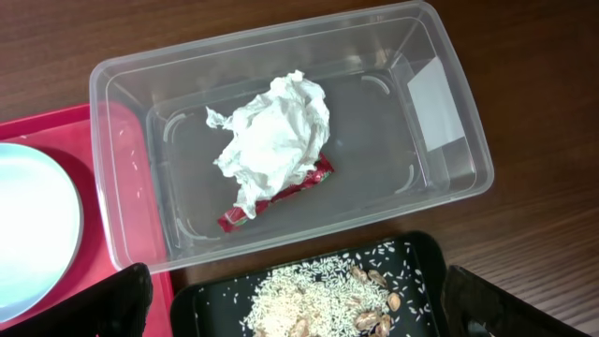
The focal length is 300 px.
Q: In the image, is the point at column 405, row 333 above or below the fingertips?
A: The point at column 405, row 333 appears below the fingertips in the image.
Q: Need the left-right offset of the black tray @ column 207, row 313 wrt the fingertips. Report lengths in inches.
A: My estimate is 3.7 in left.
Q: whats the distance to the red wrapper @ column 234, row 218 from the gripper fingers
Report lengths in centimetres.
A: 23.2 cm from the fingertips.
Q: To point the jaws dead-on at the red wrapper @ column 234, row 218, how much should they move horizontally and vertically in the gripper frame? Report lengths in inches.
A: The sideways and vertical offset from the gripper's axis to the red wrapper @ column 234, row 218 is 2.6 in left and 4.3 in down.
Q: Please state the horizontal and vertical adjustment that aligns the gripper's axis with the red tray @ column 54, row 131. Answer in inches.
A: The alignment correction needed for the red tray @ column 54, row 131 in gripper coordinates is 11.1 in left and 1.4 in down.
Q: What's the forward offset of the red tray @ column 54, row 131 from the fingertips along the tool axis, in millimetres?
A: Approx. 259 mm.
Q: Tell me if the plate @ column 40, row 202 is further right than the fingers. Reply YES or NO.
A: NO
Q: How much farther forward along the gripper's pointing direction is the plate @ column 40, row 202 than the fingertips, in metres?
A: Something like 0.208 m.
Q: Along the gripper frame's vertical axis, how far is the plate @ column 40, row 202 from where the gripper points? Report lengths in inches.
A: For the arm to point straight at the plate @ column 40, row 202, its up/down shift in the gripper frame is 3.9 in down.
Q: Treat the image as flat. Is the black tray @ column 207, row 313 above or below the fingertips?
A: In the image, the black tray @ column 207, row 313 is below the fingertips.
